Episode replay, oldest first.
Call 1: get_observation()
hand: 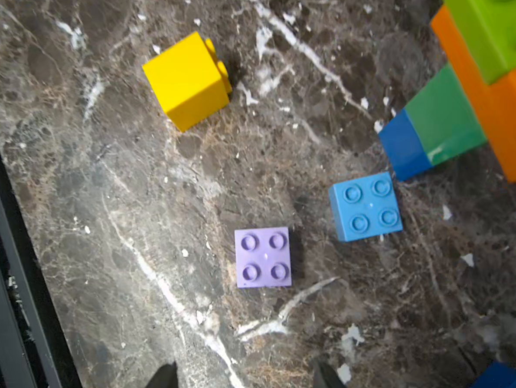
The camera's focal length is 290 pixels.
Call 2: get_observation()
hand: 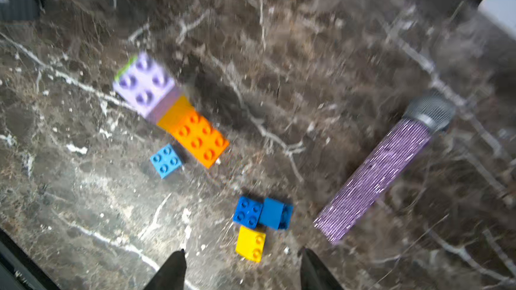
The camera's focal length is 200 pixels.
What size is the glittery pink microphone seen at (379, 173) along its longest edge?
0.228 metres.
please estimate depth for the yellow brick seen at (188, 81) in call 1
0.171 metres.
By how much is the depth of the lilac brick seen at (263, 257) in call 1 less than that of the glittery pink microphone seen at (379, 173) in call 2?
0.083 metres.
